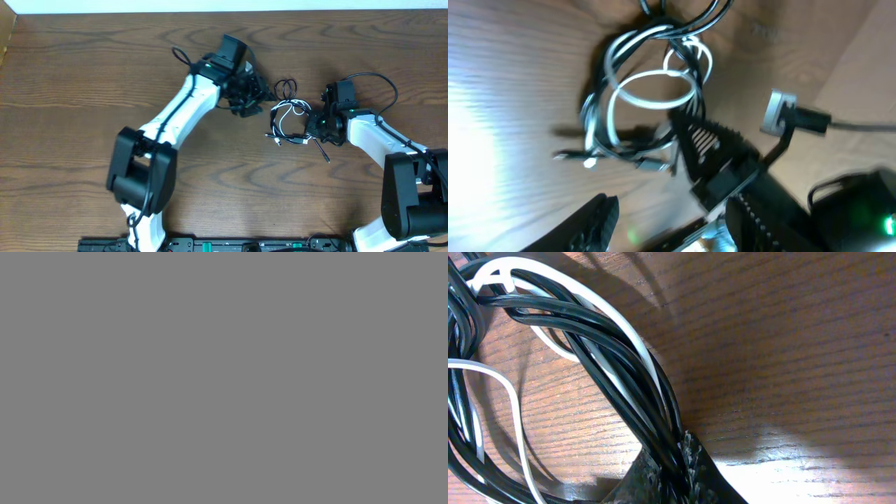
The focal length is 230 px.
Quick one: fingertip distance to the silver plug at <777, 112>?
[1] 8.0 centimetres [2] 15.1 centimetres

2

